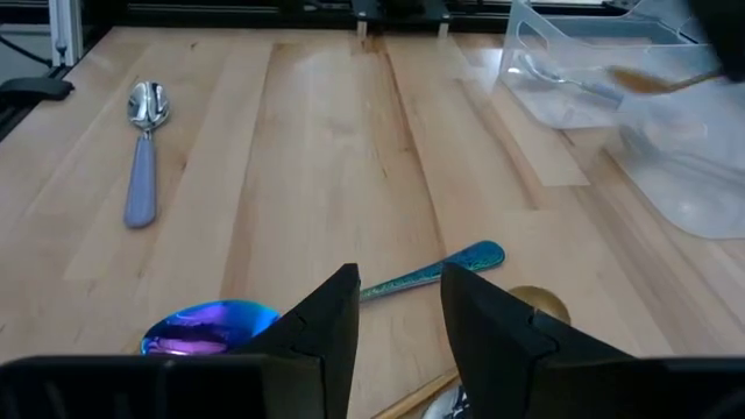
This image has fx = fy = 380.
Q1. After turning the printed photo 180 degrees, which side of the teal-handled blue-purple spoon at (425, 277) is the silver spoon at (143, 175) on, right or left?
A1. Right

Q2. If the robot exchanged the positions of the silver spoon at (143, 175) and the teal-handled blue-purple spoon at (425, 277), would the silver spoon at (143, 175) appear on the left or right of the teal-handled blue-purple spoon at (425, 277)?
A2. Right

